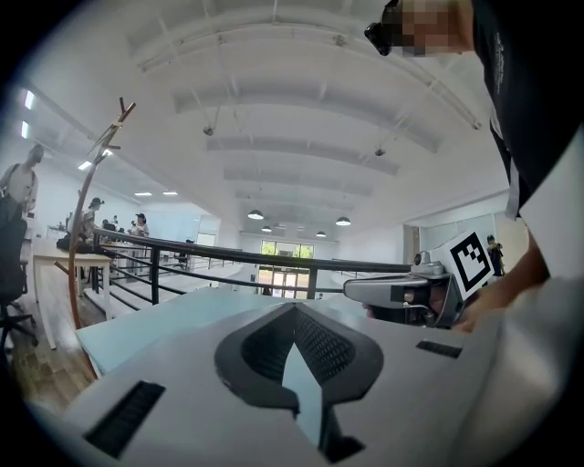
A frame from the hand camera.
Question: I want the one farther from the camera, point (x=282, y=239) or point (x=366, y=295).
Answer: point (x=282, y=239)

Question: I want the one farther from the camera, point (x=255, y=181) or point (x=332, y=237).
Answer: point (x=332, y=237)

Question: I want the one farther from the camera, point (x=202, y=119) or point (x=418, y=227).
Answer: point (x=418, y=227)

